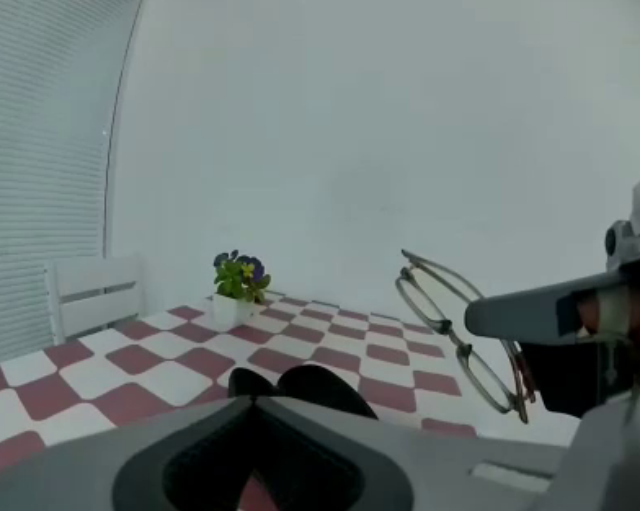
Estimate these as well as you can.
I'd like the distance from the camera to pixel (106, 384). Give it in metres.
0.201 m
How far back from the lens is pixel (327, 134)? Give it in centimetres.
73.6 cm
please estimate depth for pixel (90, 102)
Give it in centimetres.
50.3 cm
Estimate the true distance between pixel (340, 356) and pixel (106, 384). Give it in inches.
14.4 in
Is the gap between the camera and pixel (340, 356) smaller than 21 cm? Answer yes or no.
no
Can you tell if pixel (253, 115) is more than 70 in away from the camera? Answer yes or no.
no
